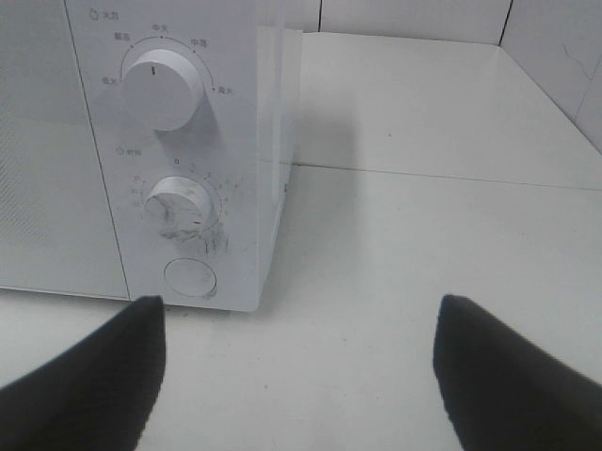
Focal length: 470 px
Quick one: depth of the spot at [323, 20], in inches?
39.8
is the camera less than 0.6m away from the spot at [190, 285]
yes
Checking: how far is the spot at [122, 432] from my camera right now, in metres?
0.094
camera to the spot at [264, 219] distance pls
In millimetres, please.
325
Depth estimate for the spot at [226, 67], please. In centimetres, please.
23.8
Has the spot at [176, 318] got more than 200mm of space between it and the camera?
yes
